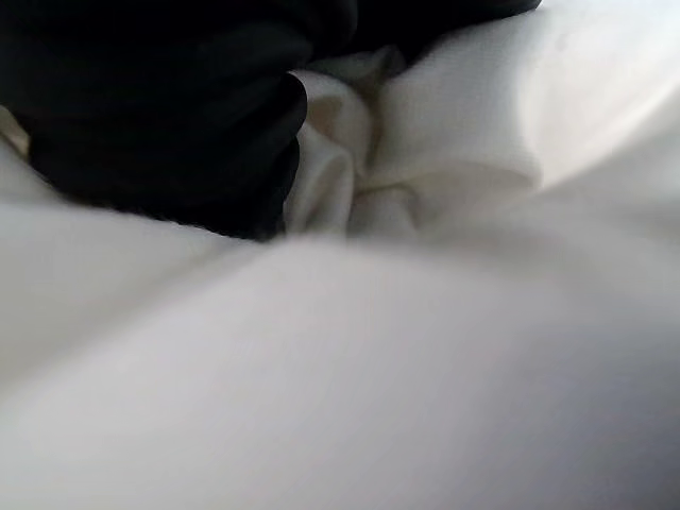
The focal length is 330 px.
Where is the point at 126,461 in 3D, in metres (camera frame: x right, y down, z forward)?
(-0.030, 0.029, 0.049)

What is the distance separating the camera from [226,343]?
58 millimetres

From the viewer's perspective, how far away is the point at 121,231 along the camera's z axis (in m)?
0.06

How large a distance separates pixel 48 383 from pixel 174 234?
31mm

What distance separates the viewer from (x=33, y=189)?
0.197ft

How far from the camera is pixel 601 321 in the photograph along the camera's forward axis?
0.208 ft

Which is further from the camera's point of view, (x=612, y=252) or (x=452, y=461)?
(x=612, y=252)

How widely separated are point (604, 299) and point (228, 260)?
0.243ft

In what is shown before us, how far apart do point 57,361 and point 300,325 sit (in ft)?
0.13

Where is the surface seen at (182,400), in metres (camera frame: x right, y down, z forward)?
(-0.023, 0.021, 0.053)

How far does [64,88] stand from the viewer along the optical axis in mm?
46

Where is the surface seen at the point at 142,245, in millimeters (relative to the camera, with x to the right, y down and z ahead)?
(-34, -4, 61)

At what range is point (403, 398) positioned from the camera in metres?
0.06

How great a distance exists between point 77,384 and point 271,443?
0.03 metres

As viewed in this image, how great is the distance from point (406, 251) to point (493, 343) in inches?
0.94

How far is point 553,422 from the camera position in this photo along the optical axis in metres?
0.05

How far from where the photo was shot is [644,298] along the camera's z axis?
6.6cm

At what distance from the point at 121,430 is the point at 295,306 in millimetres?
33

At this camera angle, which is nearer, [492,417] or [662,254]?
[492,417]

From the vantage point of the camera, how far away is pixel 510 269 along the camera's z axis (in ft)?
0.23
